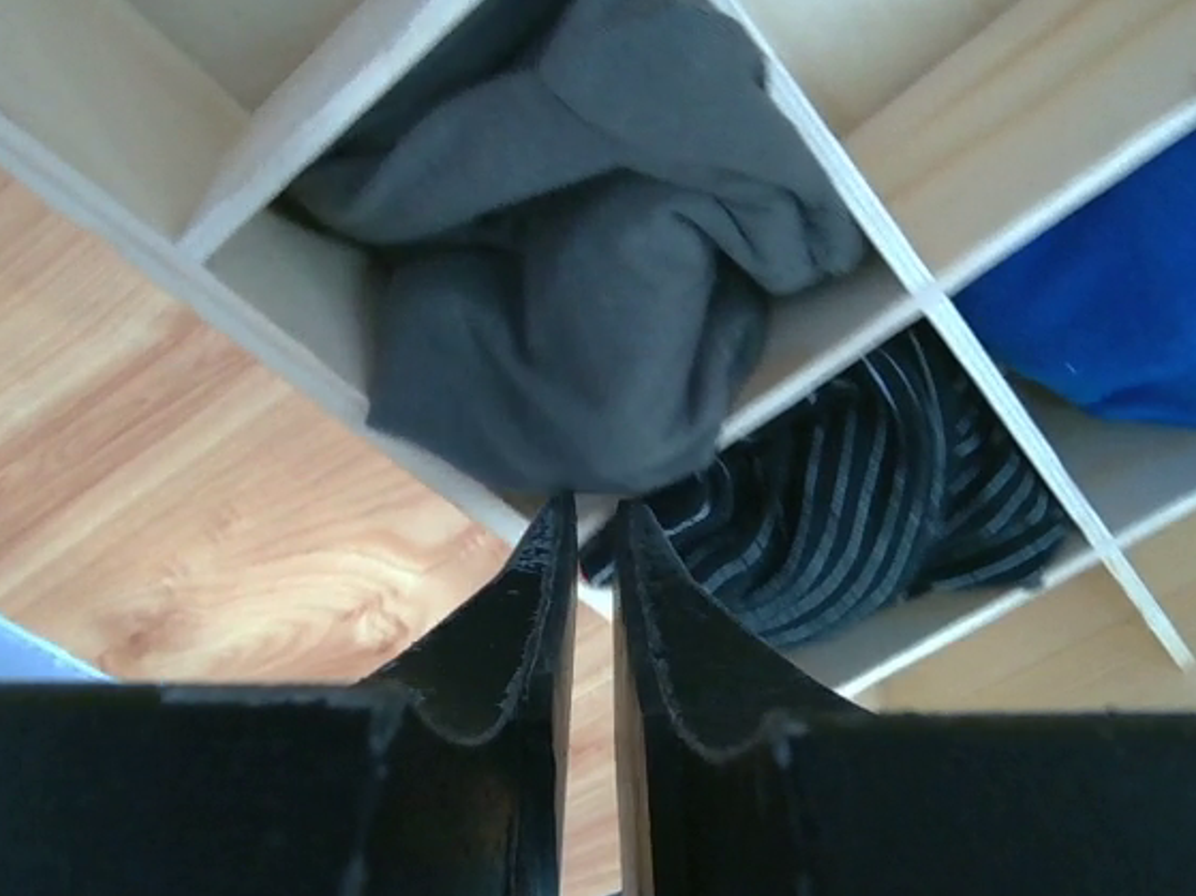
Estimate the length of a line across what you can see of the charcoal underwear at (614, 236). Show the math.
True size ≈ 7.2 cm
Opposite edges: (371, 404), (787, 118)
Size in the image = sqrt((787 - 371)^2 + (404 - 118)^2) = 505 px
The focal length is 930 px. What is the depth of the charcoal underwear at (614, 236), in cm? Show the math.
Distance = focal length * true size / size in the image = 930 * 7.2 / 505 = 13.3 cm
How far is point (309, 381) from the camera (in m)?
0.135
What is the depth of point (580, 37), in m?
0.101
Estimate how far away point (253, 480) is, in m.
0.213
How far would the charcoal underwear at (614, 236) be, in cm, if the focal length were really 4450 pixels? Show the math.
Distance = focal length * true size / size in the image = 4450 * 7.2 / 505 = 63.4 cm
